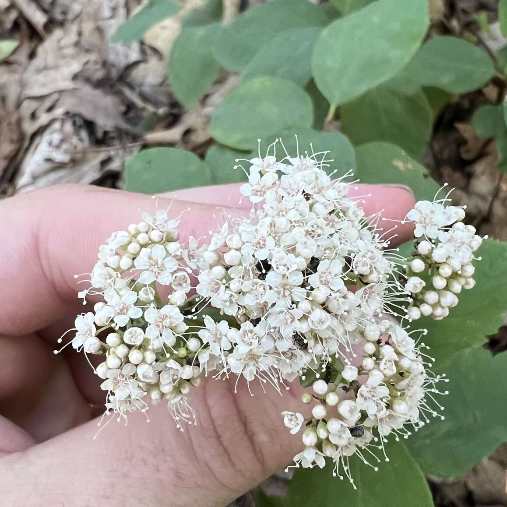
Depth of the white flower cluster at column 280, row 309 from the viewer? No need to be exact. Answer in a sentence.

The camera is separated from the white flower cluster at column 280, row 309 by 13 centimeters.

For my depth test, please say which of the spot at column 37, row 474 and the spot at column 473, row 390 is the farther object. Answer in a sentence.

Comparing the spot at column 37, row 474 with the spot at column 473, row 390, the object at greater depth is the spot at column 473, row 390.

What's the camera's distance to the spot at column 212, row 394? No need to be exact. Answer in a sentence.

The camera sees the spot at column 212, row 394 at a depth of 15 centimeters.

